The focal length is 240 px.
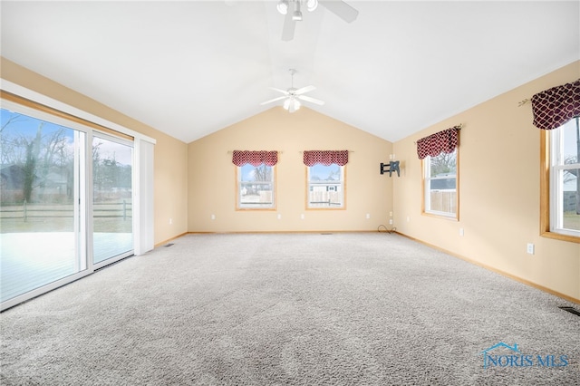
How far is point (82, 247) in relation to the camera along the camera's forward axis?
306cm

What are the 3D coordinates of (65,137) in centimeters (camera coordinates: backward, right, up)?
(-290, -275, 68)

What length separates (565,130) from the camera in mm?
2529

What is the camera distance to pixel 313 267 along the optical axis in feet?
11.0

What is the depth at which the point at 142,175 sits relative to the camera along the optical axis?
167 inches

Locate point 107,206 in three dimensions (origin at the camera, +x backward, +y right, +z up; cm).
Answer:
(-362, -279, -20)

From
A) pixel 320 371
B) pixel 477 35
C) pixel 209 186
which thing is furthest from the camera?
pixel 209 186

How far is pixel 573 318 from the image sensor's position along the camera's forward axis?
1.99 m

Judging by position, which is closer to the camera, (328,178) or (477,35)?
(477,35)

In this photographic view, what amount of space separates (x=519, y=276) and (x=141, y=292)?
4.38 m

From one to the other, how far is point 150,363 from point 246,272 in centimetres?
174

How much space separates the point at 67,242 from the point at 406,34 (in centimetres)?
477

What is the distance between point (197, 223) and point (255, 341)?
4.96 m

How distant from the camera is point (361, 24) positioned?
9.14 feet

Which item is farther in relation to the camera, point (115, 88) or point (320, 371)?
point (115, 88)

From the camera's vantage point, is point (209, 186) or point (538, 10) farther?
point (209, 186)

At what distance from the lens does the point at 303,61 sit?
3.94 m

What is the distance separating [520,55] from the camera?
8.25ft

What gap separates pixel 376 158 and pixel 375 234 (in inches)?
78.3

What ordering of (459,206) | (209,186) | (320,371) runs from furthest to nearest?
(209,186), (459,206), (320,371)

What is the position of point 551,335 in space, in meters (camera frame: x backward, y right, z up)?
(-1.75, 1.93, -1.06)

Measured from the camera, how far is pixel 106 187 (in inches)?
142

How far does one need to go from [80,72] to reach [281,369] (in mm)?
3533
